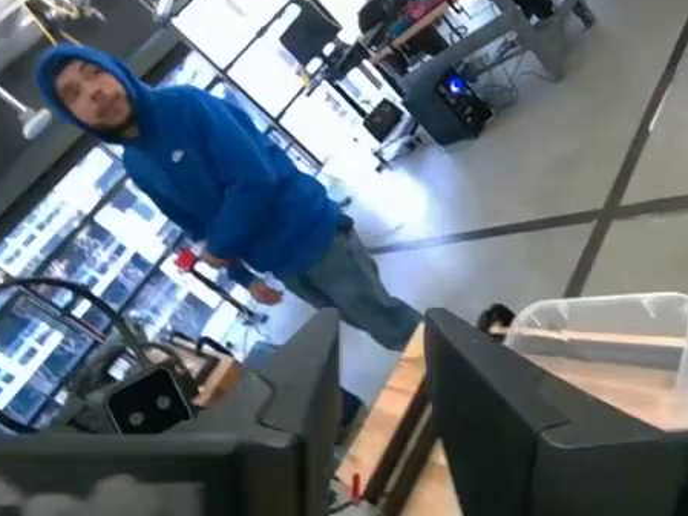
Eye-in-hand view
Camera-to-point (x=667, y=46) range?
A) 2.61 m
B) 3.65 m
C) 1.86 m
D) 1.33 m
A
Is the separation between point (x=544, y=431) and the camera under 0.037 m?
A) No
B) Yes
A
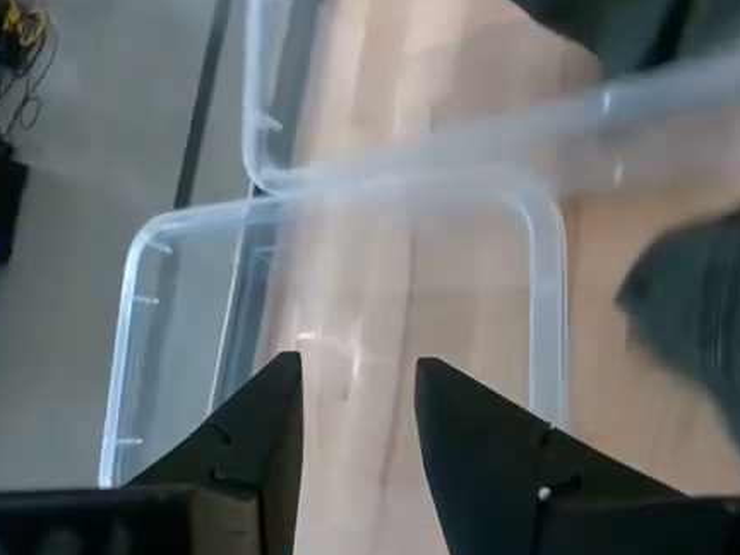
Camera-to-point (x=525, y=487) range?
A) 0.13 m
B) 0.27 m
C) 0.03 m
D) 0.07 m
D
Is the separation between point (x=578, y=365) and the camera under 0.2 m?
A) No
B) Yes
A
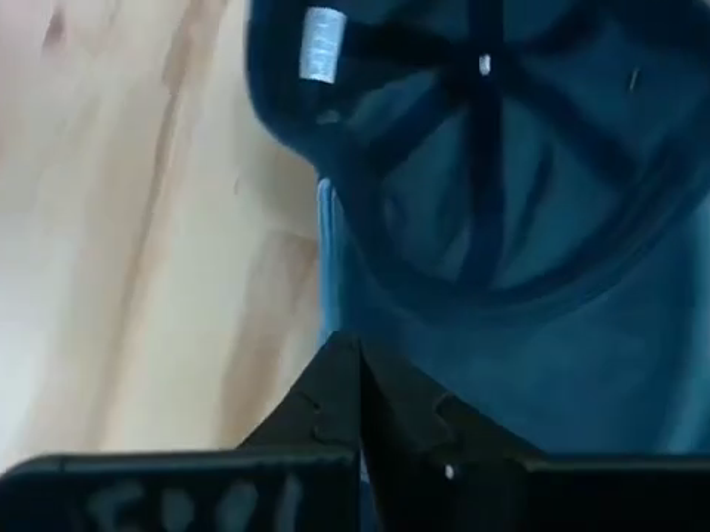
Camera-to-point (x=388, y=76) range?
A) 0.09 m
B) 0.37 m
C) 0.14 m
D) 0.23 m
D
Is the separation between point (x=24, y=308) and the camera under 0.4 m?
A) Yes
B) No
A
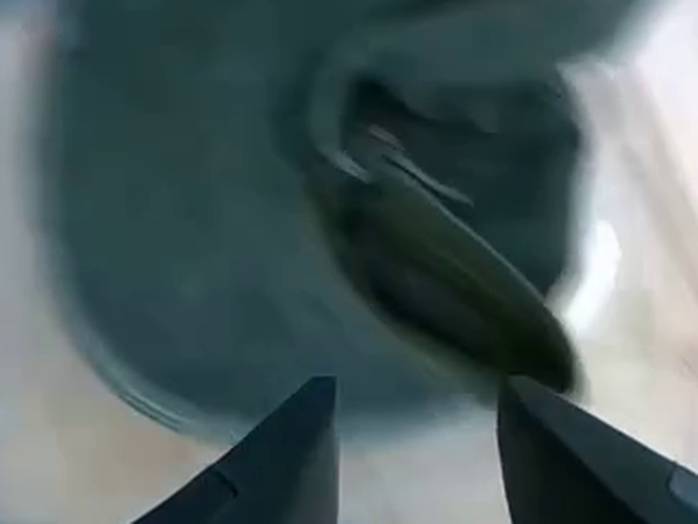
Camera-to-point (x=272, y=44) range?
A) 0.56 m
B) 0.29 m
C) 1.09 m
B
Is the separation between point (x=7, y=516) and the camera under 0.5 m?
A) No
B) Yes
B
